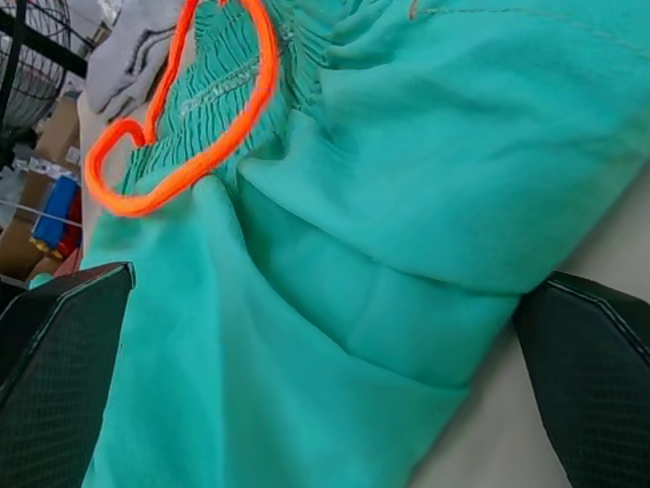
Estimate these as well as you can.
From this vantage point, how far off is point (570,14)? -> Maybe 8.2 cm.
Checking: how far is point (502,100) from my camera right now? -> Depth: 8.7 cm.
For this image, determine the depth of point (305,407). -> I'd say 10.1 cm.
